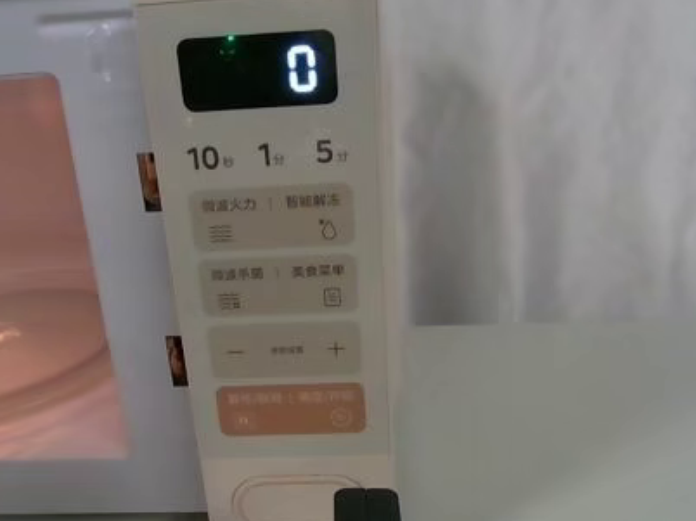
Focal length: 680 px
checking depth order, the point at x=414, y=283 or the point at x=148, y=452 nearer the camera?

point at x=148, y=452

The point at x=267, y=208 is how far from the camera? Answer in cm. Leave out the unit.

24.3

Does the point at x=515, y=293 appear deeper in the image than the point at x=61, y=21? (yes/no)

yes

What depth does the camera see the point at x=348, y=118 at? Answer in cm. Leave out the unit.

23.3

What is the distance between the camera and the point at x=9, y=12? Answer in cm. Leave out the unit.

22.4

